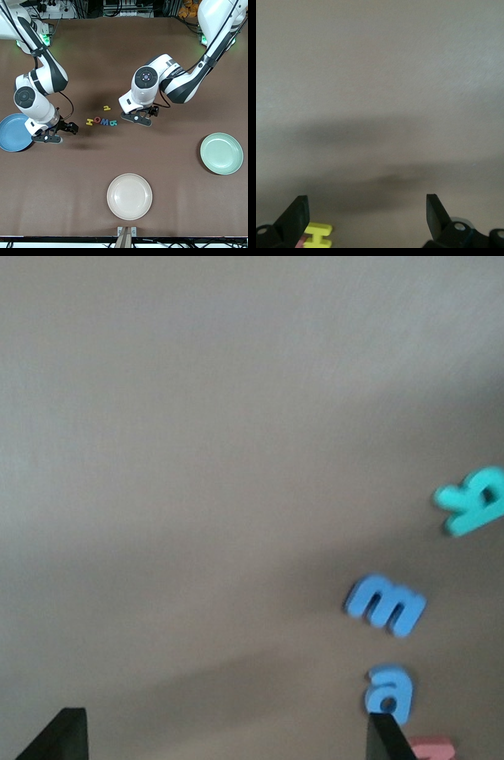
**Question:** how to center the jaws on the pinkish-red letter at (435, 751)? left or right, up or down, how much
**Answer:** 11.2 cm right and 5.9 cm down should do it.

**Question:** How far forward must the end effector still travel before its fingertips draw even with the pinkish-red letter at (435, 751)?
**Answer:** About 10.1 cm.

